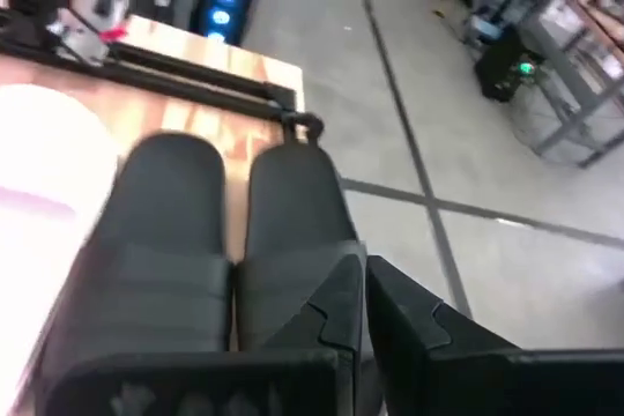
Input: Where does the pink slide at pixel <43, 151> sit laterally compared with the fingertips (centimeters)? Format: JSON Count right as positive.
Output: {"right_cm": -19.6}
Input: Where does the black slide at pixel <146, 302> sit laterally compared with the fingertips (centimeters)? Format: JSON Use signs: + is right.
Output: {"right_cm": -11.4}
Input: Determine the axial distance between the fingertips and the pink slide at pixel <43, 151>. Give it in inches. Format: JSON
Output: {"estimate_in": 5.4}
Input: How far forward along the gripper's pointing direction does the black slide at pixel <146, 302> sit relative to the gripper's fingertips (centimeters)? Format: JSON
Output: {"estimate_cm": 7.7}
